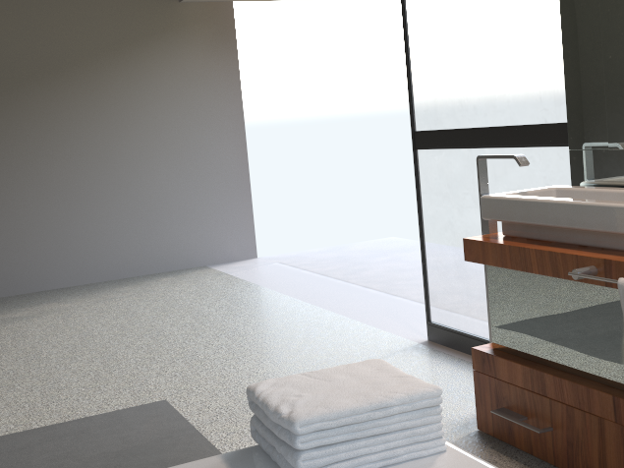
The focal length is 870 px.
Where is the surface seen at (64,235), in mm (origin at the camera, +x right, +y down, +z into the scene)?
(-2040, 8, 7290)

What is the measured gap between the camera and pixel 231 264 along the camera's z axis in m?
7.72

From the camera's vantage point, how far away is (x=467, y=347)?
4.19 meters

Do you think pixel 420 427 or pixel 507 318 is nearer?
pixel 420 427

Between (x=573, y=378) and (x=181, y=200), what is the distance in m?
5.39

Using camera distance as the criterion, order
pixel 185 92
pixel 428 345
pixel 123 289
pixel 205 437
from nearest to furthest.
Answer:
pixel 205 437 → pixel 428 345 → pixel 123 289 → pixel 185 92

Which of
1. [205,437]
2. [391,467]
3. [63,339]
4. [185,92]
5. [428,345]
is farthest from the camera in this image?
[185,92]

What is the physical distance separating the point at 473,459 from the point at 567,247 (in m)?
1.23

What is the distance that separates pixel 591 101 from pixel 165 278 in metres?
4.84

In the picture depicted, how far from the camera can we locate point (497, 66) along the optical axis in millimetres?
6053

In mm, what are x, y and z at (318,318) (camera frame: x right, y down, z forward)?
(43, 505, 5285)

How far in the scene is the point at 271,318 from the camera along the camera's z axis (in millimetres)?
5411

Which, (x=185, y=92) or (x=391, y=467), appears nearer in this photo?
(x=391, y=467)

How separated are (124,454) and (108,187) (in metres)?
4.39

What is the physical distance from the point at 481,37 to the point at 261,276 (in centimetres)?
250

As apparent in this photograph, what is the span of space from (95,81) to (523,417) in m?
5.39

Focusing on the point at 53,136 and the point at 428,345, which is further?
the point at 53,136

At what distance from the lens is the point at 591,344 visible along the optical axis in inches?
104

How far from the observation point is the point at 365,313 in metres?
5.30

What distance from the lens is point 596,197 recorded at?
2945 millimetres

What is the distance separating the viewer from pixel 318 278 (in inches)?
261

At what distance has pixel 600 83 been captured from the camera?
301 centimetres

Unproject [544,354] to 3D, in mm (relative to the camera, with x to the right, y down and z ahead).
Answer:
(764, 394, 2850)
